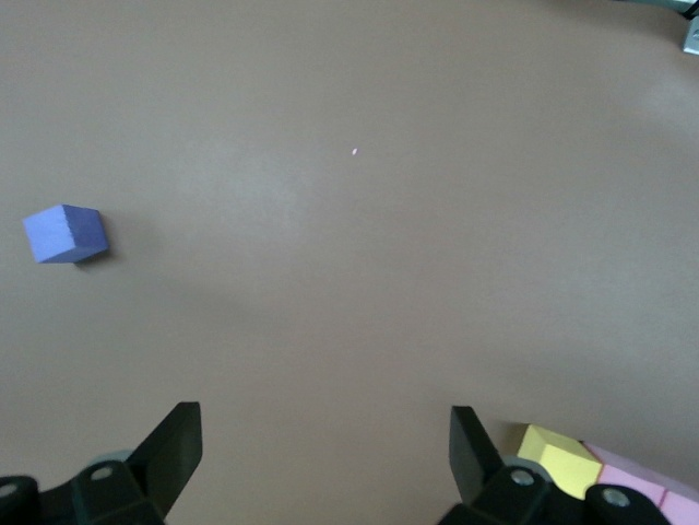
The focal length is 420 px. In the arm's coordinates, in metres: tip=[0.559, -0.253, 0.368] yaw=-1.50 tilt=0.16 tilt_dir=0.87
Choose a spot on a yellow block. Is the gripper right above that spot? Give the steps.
Yellow block: at (573, 469)
Where the gripper would land: (380, 322)
Gap right in the picture ≈ 0.208 m
Gap up in the picture ≈ -0.150 m
Picture right, in the arm's axes = (cos(yaw), sin(yaw)) = (cos(-1.50), sin(-1.50)) = (0.071, -0.997)
Picture up, in the arm's axes = (-sin(yaw), cos(yaw)) = (0.997, 0.071)
Move = gap right * picture right + gap up * picture up = 0.208 * (0.071, -0.997) + (-0.150) * (0.997, 0.071) = (-0.135, -0.218) m
New position = tip + move = (0.559, -0.253) + (-0.135, -0.218) = (0.424, -0.471) m
Distance to move = sqrt((-0.135)^2 + (-0.218)^2) = 0.256 m
Lined up (within 0.02 m)? 0.256 >= 0.02, so no
